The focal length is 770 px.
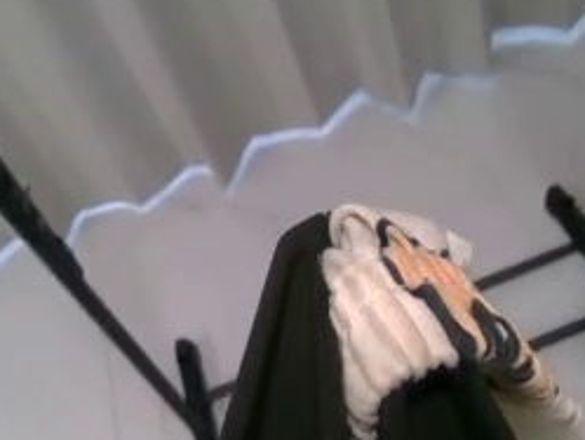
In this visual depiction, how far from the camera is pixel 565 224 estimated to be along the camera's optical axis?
131.5cm

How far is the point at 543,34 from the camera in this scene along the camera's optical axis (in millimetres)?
1656

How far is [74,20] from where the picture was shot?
1.366 m

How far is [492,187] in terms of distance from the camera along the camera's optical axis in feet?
4.756

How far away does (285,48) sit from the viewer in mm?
1509

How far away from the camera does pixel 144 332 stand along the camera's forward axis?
4.710ft

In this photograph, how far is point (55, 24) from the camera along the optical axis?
53.40 inches

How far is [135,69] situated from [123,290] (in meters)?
0.433

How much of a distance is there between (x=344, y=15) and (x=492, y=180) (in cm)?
42.9

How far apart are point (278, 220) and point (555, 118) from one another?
1.899 feet

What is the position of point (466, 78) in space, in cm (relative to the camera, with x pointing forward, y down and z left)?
(165.3, -29.9, -37.0)

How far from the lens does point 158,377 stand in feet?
3.543

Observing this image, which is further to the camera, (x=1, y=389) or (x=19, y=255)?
(x=19, y=255)

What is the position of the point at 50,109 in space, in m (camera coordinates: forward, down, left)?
(1.484, -0.214, 0.470)

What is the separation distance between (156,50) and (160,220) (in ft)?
1.226

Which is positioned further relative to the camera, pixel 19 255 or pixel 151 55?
pixel 19 255

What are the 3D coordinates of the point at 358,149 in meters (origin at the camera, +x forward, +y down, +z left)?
(1.610, -0.145, -0.137)

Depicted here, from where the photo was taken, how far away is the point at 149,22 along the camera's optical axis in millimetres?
1387

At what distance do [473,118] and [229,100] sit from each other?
50.0cm

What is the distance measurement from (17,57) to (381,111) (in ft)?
2.442
